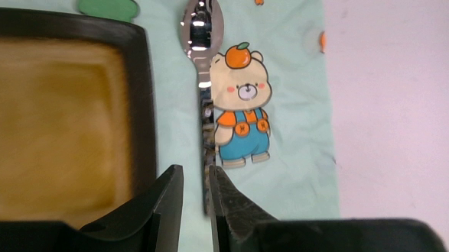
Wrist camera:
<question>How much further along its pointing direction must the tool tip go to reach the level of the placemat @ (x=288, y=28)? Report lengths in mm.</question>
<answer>209 mm</answer>
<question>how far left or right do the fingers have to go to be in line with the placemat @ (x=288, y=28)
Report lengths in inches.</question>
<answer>3.7 in right</answer>
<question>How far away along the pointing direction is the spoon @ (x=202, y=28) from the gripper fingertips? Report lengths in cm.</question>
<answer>16.6 cm</answer>
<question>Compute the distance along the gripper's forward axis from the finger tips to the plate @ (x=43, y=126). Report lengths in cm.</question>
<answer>8.1 cm</answer>
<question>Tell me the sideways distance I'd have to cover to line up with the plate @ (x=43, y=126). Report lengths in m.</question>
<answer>0.128 m left</answer>
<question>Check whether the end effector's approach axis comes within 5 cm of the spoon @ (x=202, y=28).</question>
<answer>yes</answer>
